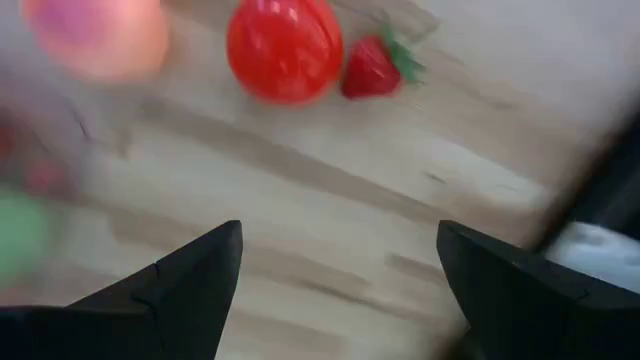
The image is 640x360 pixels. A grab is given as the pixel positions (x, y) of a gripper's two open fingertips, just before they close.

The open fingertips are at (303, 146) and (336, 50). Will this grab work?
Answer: No

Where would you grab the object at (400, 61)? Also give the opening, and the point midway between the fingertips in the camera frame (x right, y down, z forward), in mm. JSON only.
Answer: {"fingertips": [[353, 119], [391, 17]], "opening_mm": 56, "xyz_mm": [29, -59, 179]}

